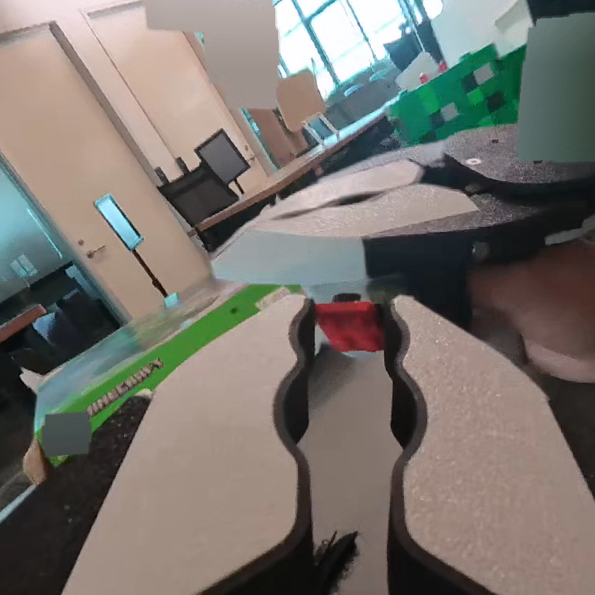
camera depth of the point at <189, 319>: 476 mm
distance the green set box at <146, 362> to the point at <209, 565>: 385 mm
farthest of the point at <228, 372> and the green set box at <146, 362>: the green set box at <146, 362>
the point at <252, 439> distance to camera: 86 mm
